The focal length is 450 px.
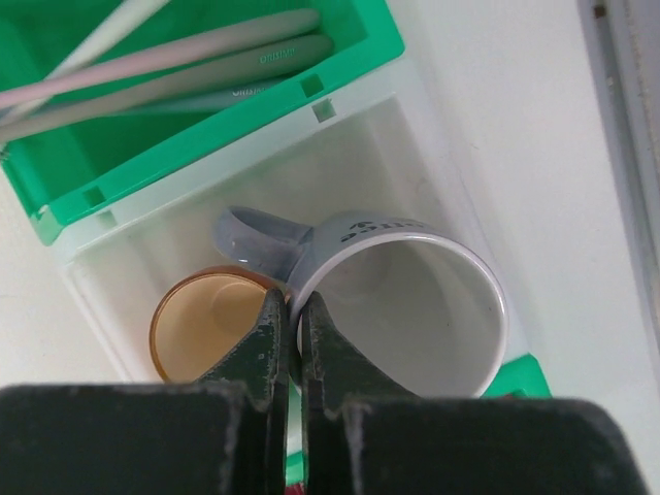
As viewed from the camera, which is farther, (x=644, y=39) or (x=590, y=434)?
(x=644, y=39)

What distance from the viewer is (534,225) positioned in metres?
0.251

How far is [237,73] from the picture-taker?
204 millimetres

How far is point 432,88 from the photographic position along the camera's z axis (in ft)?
0.773

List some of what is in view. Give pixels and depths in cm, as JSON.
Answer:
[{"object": "grey-white mug", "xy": [407, 310], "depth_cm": 17.3}, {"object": "white bin", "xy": [119, 253], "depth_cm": 22.4}, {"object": "orange cup", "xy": [205, 330], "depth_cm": 19.9}]

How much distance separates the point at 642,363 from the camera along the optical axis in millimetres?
269

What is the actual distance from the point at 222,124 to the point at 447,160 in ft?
0.271

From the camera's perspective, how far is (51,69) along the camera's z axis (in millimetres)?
218

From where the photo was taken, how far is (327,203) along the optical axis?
240 millimetres

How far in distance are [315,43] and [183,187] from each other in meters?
0.106

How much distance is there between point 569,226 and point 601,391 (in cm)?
10.2

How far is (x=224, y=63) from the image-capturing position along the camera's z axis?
20.2cm

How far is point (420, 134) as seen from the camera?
164mm

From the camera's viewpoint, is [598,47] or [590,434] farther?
[598,47]

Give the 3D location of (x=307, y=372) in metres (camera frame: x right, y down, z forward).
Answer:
(-0.004, 0.024, 0.085)

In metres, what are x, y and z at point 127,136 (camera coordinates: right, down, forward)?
(-0.108, -0.059, 0.229)

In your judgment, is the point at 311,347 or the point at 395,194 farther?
the point at 395,194

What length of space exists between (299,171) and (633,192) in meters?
0.209
